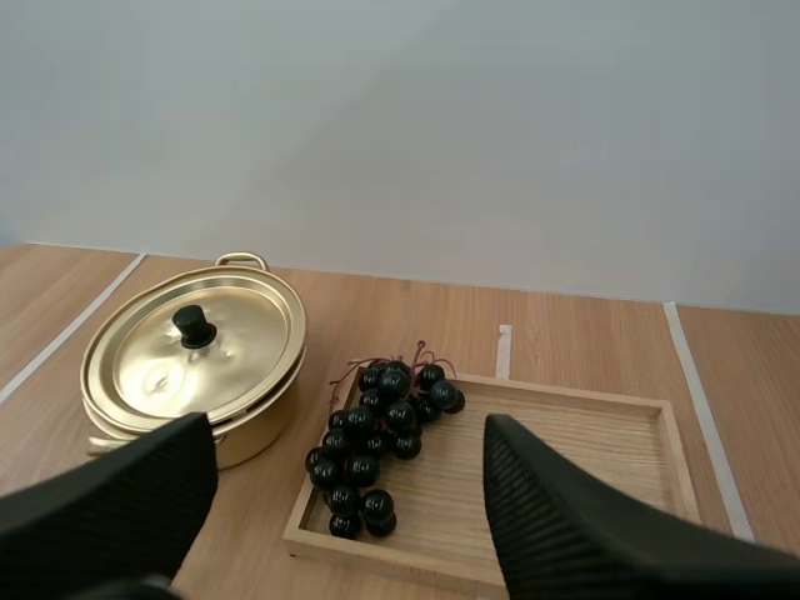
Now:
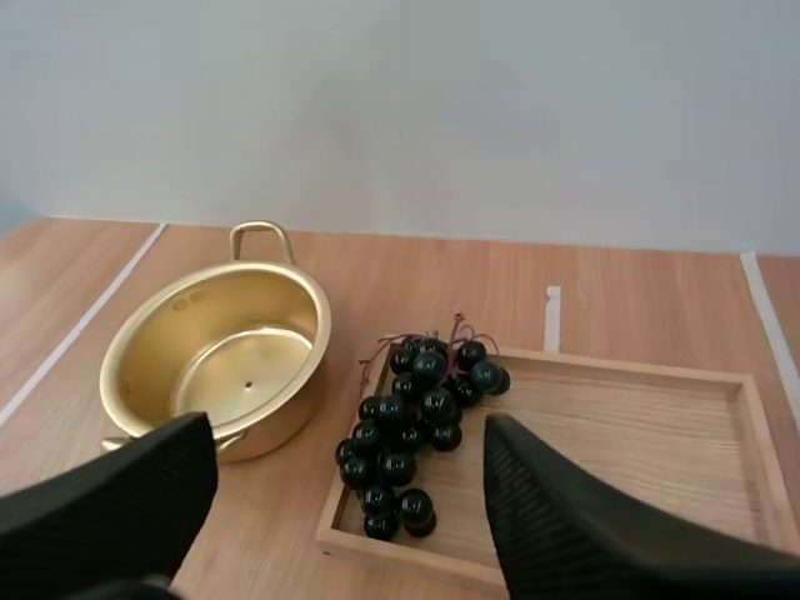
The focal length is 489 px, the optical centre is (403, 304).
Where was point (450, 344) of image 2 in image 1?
[412, 367]
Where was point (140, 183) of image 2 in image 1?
[126, 214]
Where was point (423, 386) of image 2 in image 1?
[388, 400]
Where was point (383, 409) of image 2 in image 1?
[351, 419]
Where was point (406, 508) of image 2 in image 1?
[370, 506]
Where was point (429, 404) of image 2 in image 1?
[393, 415]
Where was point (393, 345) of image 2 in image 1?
[361, 368]
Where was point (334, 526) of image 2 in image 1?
[301, 527]
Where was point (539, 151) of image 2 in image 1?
[494, 206]
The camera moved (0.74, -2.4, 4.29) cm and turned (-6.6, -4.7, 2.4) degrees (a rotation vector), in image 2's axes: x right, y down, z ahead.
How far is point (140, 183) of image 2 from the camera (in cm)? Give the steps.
Same point in image 1: (126, 214)
Lens distortion: small
Corrected for the turn = (126, 214) rotated by (6.6, 4.7, -2.4) degrees = (166, 170)
Disparity in x = 166 − 140 = 26 px
Pixels from centre = 166 − 403 = -237 px
Depth = (focal length × move right − pixels from centre × move ahead) ÷ disparity = (489 × 0.74 − (-237) × 4.29) ÷ 26 = (361.86 − (-1016.73)) ÷ 26 = 1378.59 ÷ 26 = 53.0 cm
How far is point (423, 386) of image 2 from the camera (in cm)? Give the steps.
Same point in image 1: (388, 400)
Lens distortion: small
Corrected for the turn = (388, 400) rotated by (6.6, 4.7, -2.4) degrees = (431, 342)
Disparity in y = 342 − 386 = -44 px
Pixels from centre = 342 − 304 = 38 px
Depth = (focal length × move down − pixels from centre × move ahead) ÷ disparity = (489 × (-2.4) − 38 × 4.29) ÷ (-44) = (-1173.6 − 163.02) ÷ (-44) = -1336.62 ÷ (-44) = 30.4 cm
